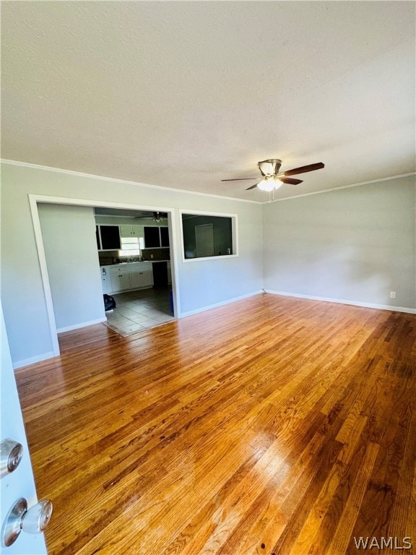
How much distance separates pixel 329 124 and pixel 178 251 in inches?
112

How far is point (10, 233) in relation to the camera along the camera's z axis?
2627mm

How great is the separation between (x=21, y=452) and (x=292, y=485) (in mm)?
1525

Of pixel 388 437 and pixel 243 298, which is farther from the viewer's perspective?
pixel 243 298

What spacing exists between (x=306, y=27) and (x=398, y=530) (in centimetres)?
255

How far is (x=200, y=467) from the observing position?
4.82 feet

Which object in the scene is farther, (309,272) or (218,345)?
(309,272)

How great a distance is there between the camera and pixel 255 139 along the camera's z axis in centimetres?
225

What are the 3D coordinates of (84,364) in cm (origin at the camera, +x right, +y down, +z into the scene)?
(-155, 110, 281)

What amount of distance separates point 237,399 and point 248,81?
2.49 m

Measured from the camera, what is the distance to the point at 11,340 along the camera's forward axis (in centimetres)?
275

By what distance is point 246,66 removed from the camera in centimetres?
132

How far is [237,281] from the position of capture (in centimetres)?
544

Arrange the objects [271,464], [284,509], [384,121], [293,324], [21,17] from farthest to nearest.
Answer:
[293,324] → [384,121] → [271,464] → [284,509] → [21,17]

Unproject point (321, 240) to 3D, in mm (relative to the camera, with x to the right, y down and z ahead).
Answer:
(2533, -828, 4957)

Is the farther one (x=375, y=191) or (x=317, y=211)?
(x=317, y=211)

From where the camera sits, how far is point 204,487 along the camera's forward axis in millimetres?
1349

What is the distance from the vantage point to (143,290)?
6.75 m

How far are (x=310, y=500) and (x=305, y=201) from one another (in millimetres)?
5144

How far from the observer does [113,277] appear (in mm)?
6211

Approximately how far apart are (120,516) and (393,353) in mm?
3180

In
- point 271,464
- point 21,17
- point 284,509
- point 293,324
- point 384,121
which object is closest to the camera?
point 21,17

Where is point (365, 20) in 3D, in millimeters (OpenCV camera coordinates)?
(766, -1253, 1086)
